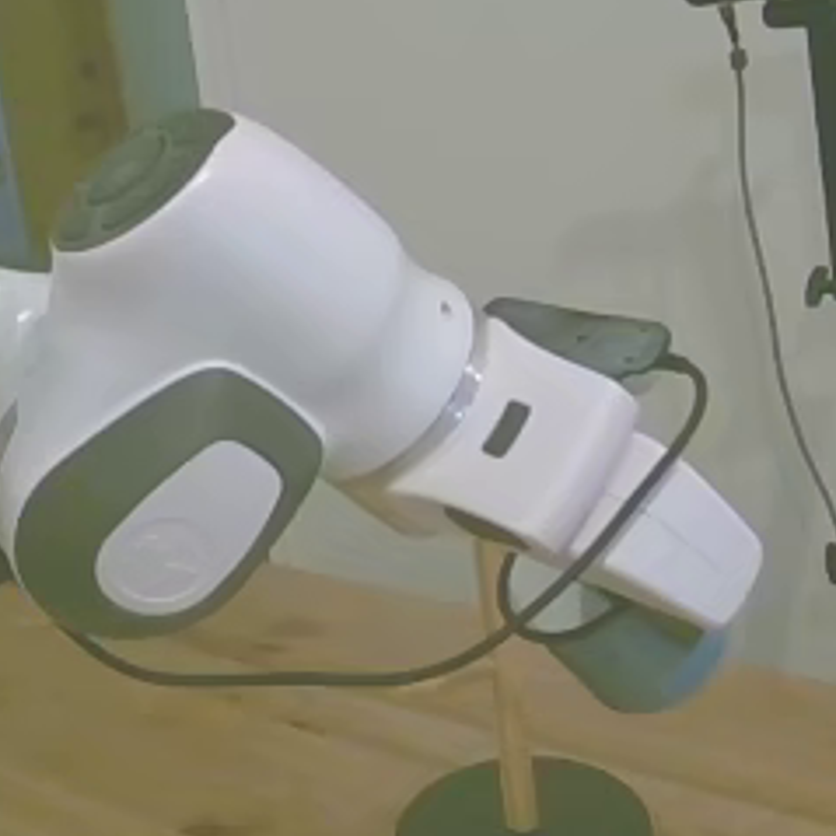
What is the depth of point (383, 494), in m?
0.505
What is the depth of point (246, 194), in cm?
43.6
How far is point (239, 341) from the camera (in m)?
0.448
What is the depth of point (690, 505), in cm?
48.1
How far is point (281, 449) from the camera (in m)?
0.456
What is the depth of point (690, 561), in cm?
48.3
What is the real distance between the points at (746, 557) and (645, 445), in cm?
6.0
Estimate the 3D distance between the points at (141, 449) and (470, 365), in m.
0.124
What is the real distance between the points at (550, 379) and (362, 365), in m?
0.069
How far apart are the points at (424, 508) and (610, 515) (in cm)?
6.7
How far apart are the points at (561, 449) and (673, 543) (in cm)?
5.4
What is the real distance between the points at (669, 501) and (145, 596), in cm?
18.3
